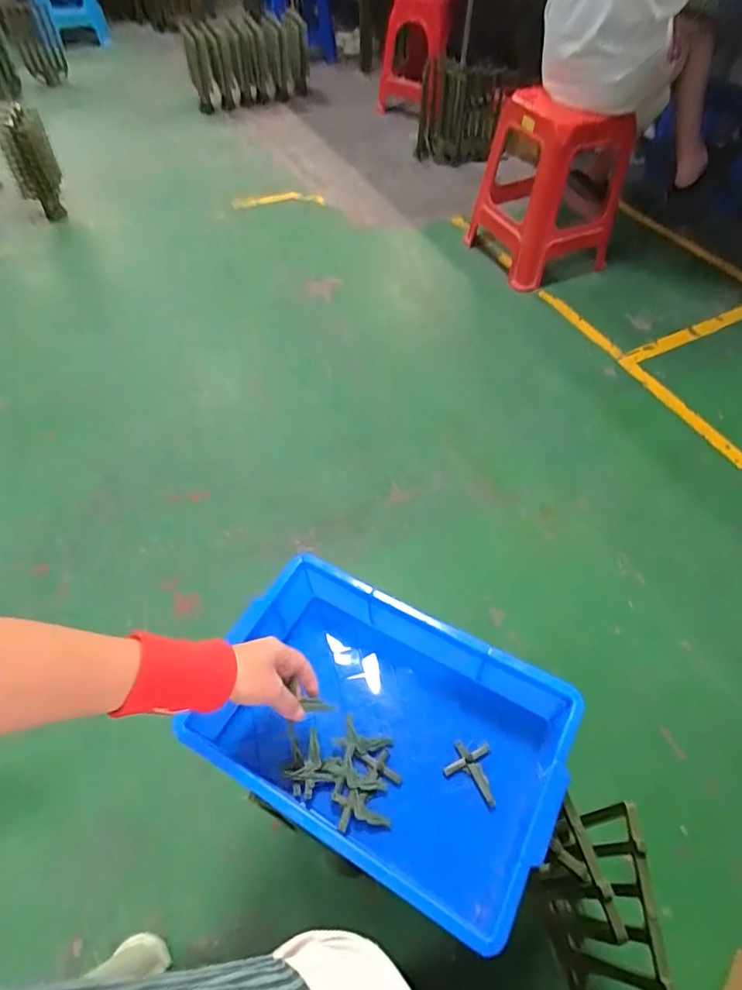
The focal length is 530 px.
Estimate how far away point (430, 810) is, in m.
0.53
